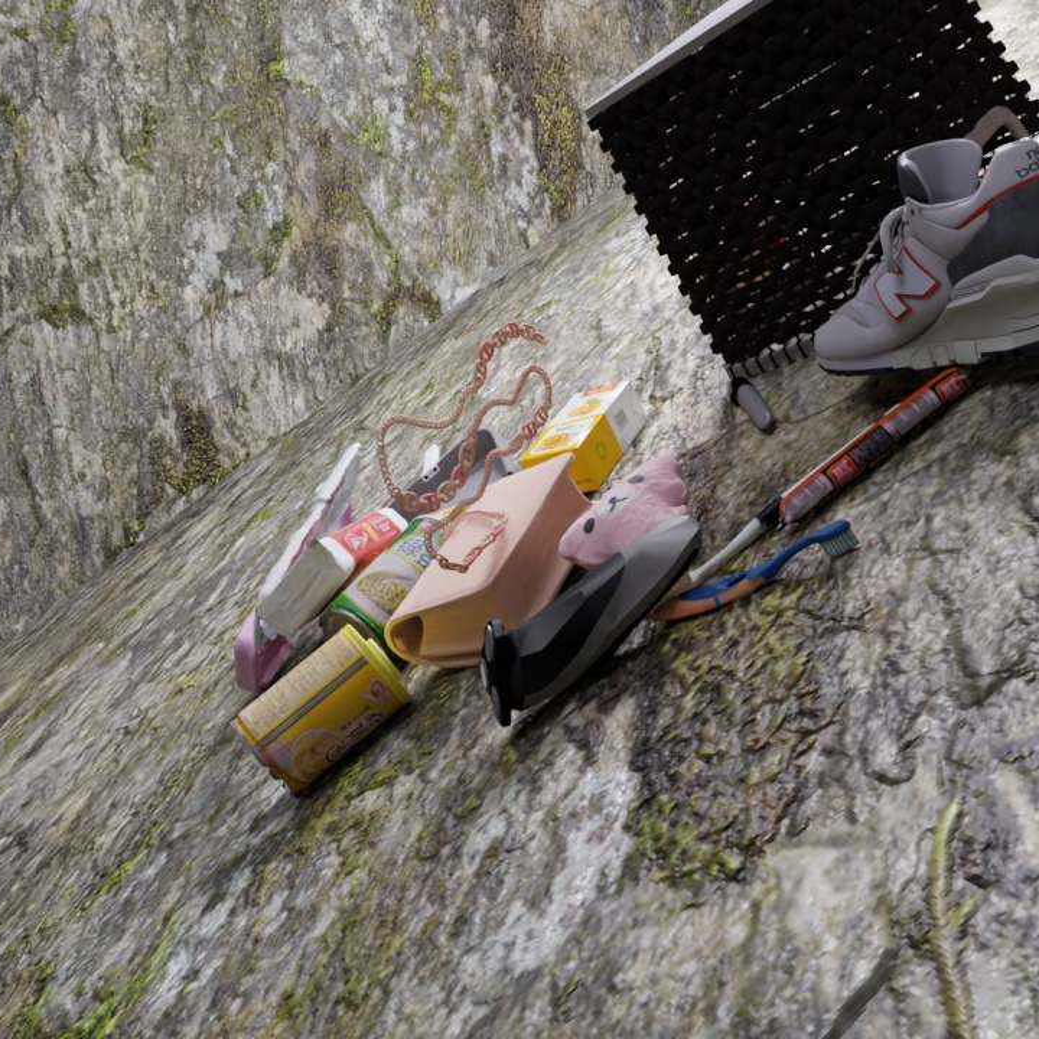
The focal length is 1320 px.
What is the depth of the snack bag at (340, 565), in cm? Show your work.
Endpoints: (265, 630), (390, 507)
True size ~ 14.5 cm
Size in pixels = sqrt((390 - 265)**2 + (630 - 507)**2) = 175 px
Distance from the camera = focal length * true size / size in pixels = 1320 * 14.5 / 175 = 109.4 cm
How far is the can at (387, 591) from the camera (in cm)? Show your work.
Endpoints: (431, 516), (372, 639)
True size ~ 10.5 cm
Size in pixels = sqrt((431 - 372)**2 + (639 - 516)**2) = 136 px
Distance from the camera = focal length * true size / size in pixels = 1320 * 10.5 / 136 = 101.9 cm
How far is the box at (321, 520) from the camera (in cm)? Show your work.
Endpoints: (361, 444), (242, 688)
True size ~ 23.9 cm
Size in pixels = sqrt((361 - 242)**2 + (688 - 444)**2) = 271 px
Distance from the camera = focal length * true size / size in pixels = 1320 * 23.9 / 271 = 116.4 cm
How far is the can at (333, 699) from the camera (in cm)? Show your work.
Endpoints: (260, 761), (388, 654)
True size ~ 11.2 cm
Size in pixels = sqrt((388 - 260)**2 + (761 - 654)**2) = 167 px
Distance from the camera = focal length * true size / size in pixels = 1320 * 11.2 / 167 = 88.5 cm
